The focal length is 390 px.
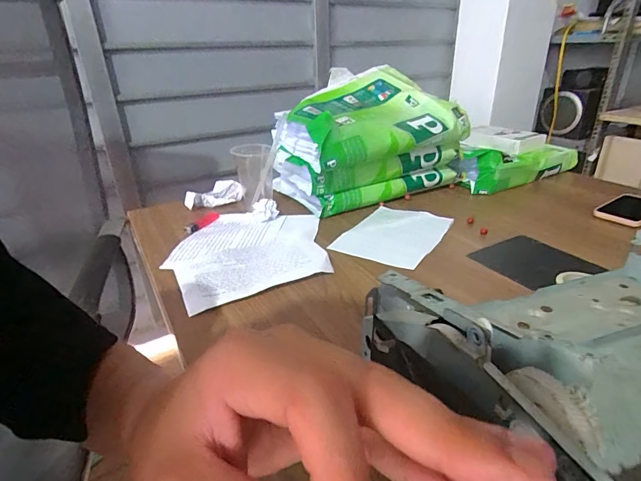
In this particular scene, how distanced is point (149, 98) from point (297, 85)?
1.597 feet

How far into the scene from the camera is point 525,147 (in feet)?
2.944

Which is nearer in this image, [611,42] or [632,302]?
[632,302]

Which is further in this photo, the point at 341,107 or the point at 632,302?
the point at 341,107

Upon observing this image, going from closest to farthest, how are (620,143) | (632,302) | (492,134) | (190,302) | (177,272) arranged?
(632,302) < (190,302) < (177,272) < (492,134) < (620,143)

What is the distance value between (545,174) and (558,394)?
93.1cm

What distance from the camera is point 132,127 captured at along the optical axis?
47.68 inches

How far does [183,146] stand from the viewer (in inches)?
50.63

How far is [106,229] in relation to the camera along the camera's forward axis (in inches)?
30.97

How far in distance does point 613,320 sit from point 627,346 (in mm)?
35

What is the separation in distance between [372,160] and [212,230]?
1.017 feet

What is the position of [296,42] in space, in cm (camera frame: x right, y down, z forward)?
(-7.9, -65.4, 130.0)

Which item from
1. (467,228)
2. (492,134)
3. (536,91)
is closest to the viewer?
(467,228)

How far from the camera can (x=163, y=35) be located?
1209mm

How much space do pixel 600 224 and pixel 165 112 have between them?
3.975ft

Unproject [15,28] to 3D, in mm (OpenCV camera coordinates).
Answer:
(-535, -372, 711)

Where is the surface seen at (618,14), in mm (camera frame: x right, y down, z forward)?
(1288, -974, 1635)

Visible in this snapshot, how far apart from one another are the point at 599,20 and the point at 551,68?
0.836ft

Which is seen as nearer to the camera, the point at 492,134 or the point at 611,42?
the point at 492,134

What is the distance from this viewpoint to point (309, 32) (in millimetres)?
1285

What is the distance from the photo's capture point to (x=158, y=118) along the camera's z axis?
1256 mm

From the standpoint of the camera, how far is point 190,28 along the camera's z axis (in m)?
1.221

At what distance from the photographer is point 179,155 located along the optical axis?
1278 millimetres
